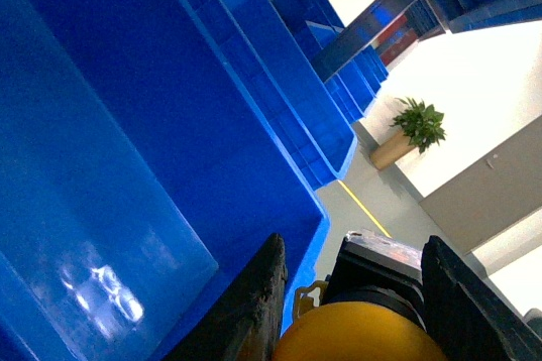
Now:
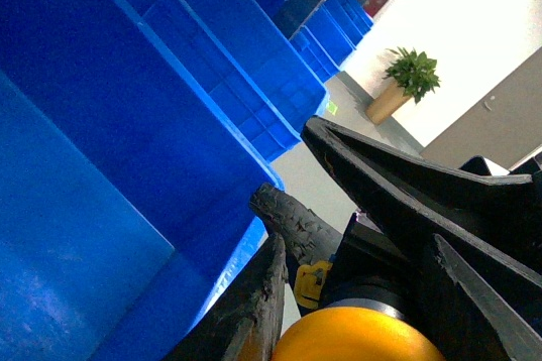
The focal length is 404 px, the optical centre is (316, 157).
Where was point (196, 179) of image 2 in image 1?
[250, 204]
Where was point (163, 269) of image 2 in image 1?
[210, 283]
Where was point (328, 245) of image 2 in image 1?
moved
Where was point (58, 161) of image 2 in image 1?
[131, 174]
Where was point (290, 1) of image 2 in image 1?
[326, 50]
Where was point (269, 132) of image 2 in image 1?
[310, 168]
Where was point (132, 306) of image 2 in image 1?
[184, 313]
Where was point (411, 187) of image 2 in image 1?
moved
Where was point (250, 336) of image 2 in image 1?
on the gripper
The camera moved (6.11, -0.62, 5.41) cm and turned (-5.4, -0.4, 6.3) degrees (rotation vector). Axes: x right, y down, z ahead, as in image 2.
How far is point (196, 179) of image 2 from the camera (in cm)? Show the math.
In image 1: (250, 204)
Lens distortion: small
Corrected for the turn = (250, 204) rotated by (5.4, 0.4, -6.3) degrees = (257, 172)
Shift in x = 257 - 196 = 61 px
Pixels from centre = 257 - 316 = -59 px
Depth = (focal length · move right - pixels from centre · move ahead) / shift = (404 · 6.11 - (-59) · 5.41) / 61 = (2468.44 - (-319.19)) / 61 = 2787.63 / 61 = 45.7 cm
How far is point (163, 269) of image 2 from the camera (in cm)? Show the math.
In image 1: (210, 283)
Lens distortion: small
Corrected for the turn = (210, 283) rotated by (5.4, 0.4, -6.3) degrees = (228, 252)
Shift in x = 228 - 163 = 65 px
Pixels from centre = 228 - 316 = -88 px
Depth = (focal length · move right - pixels from centre · move ahead) / shift = (404 · 6.11 - (-88) · 5.41) / 65 = (2468.44 - (-476.08)) / 65 = 2944.52 / 65 = 45.3 cm
